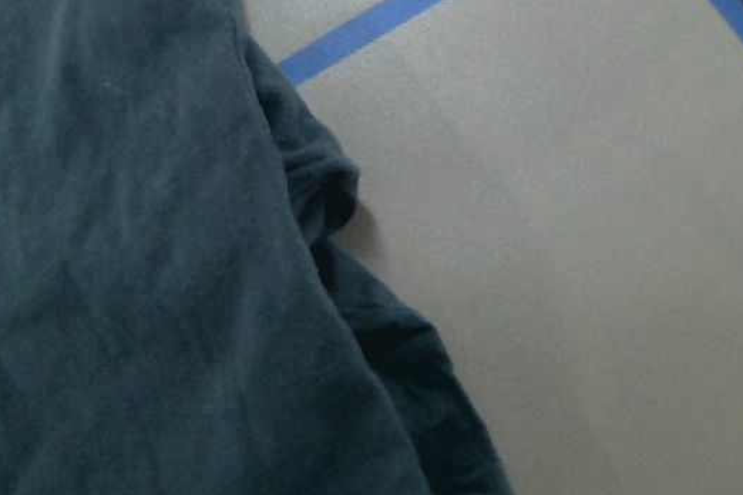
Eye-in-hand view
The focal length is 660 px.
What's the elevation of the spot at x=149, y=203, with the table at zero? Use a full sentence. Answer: Measured up from the table, the spot at x=149, y=203 is at 15 mm.
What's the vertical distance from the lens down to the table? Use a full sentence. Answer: The lens's height over the table is 186 mm.
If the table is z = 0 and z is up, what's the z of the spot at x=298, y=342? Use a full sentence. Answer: The spot at x=298, y=342 is 17 mm above the table.
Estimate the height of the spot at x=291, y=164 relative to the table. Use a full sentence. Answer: The spot at x=291, y=164 is 16 mm above the table.
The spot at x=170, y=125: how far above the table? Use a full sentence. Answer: Measured up from the table, the spot at x=170, y=125 is at 16 mm.
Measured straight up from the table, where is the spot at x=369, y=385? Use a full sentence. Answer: Relative to the table, the height of the spot at x=369, y=385 is 16 mm.
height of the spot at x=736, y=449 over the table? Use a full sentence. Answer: Measured up from the table, the spot at x=736, y=449 is at 0 mm.
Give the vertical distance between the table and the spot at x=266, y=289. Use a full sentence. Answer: The spot at x=266, y=289 is 16 mm above the table.
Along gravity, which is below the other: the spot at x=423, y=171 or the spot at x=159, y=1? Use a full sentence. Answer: Of the spot at x=423, y=171 and the spot at x=159, y=1, the spot at x=423, y=171 is lower.
